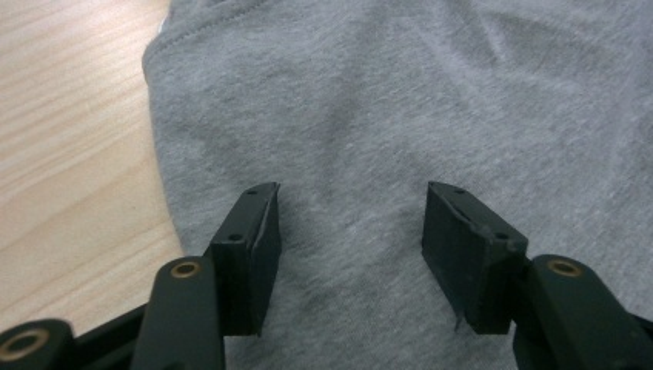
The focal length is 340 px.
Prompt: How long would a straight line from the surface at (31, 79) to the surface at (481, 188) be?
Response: around 18.8cm

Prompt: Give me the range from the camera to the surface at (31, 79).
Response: around 14.5cm

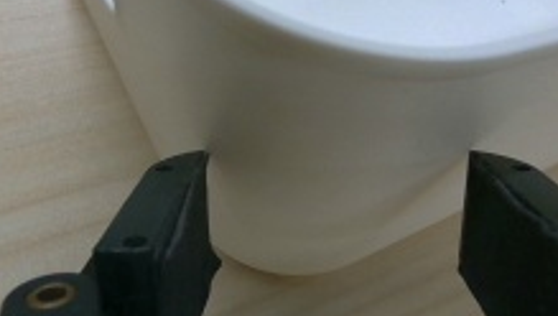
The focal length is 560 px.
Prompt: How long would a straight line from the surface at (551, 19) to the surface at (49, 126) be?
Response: around 19.0cm

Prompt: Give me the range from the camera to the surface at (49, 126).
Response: around 16.9cm

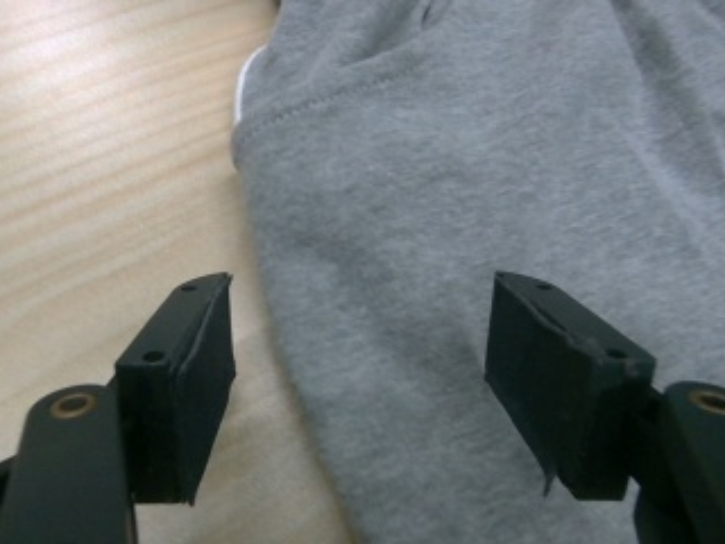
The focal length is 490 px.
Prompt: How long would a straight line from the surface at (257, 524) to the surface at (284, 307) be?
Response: around 4.5cm

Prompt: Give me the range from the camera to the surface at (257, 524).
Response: around 9.8cm

